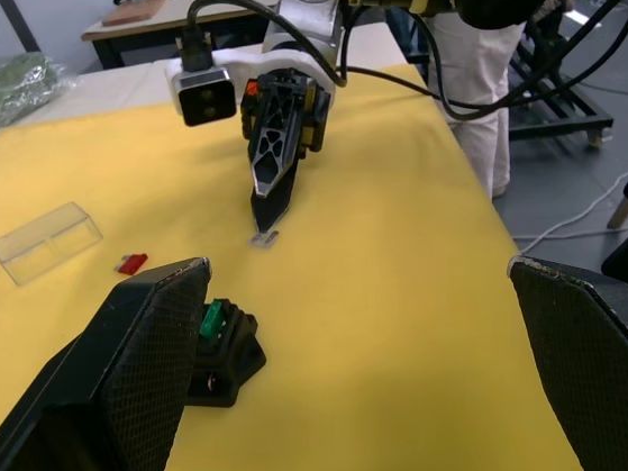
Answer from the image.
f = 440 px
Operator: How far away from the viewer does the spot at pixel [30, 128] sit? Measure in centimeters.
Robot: I'd estimate 55.5 centimeters.
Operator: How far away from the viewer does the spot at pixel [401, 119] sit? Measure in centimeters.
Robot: I'd estimate 41.0 centimeters.
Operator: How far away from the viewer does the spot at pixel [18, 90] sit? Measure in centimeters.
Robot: I'd estimate 61.8 centimeters.
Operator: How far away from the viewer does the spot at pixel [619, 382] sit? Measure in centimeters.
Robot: I'd estimate 6.6 centimeters.
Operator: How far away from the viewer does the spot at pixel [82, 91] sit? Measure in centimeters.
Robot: I'd estimate 69.0 centimeters.
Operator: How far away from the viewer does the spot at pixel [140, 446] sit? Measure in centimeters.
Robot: I'd estimate 6.6 centimeters.
